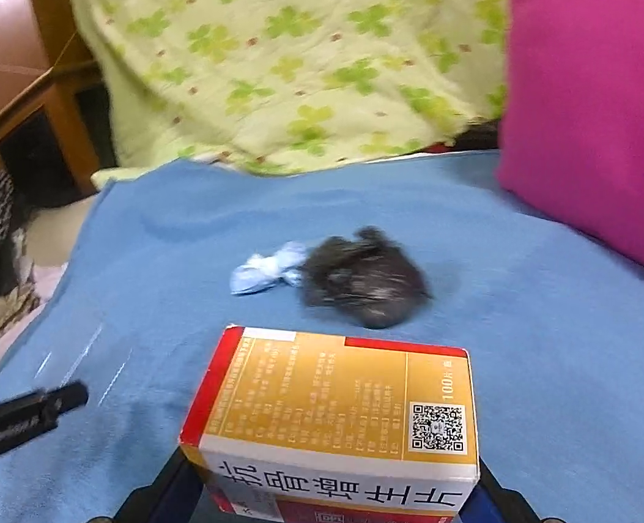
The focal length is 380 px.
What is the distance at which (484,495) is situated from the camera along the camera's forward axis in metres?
0.07

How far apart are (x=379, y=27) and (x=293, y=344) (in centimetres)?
88.7

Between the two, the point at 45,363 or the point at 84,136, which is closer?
the point at 45,363

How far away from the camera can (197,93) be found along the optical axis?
76.3 cm

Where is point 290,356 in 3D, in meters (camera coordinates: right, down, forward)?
(-0.009, 0.028, 0.109)

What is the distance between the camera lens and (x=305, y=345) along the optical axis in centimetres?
11.2

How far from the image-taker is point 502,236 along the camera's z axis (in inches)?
13.44

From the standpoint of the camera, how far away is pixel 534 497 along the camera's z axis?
0.14 metres

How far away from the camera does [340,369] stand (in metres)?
0.10

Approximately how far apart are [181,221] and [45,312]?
0.862 feet

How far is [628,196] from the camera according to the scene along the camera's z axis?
244 millimetres

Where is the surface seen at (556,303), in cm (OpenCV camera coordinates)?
(18.2, 2.3, 25.2)

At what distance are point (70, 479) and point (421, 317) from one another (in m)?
0.30

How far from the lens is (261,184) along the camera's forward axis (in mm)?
633

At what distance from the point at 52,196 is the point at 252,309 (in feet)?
3.07

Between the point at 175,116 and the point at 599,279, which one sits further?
the point at 175,116

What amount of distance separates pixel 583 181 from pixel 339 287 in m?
0.26

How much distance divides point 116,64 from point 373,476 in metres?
1.14

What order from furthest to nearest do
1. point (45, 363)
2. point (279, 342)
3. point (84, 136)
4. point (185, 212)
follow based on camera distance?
1. point (84, 136)
2. point (185, 212)
3. point (45, 363)
4. point (279, 342)

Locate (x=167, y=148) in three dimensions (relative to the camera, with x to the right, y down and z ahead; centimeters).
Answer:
(-40.5, -32.2, 92.4)

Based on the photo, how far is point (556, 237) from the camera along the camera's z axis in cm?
32.1

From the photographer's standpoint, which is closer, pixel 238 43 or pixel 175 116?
pixel 238 43

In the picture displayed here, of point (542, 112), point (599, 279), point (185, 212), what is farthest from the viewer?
point (185, 212)
